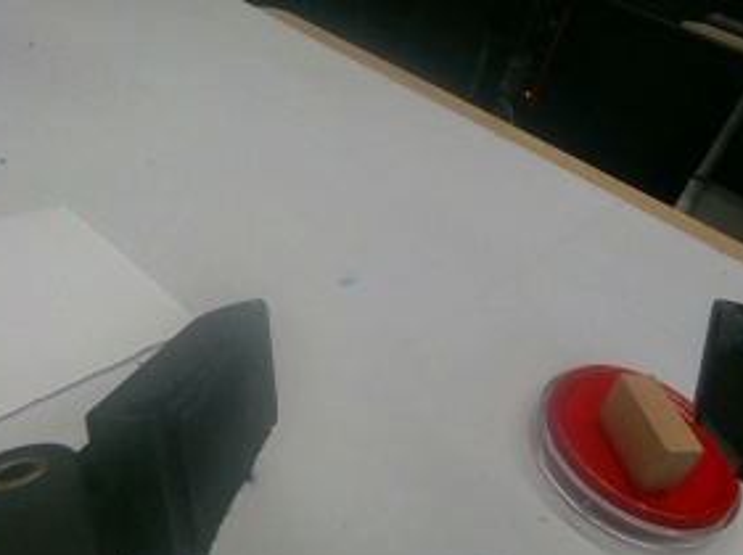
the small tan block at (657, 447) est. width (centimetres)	3
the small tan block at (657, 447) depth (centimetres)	19
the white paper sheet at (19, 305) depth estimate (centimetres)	20
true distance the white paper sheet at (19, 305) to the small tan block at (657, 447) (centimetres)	23
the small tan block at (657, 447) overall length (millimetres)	38
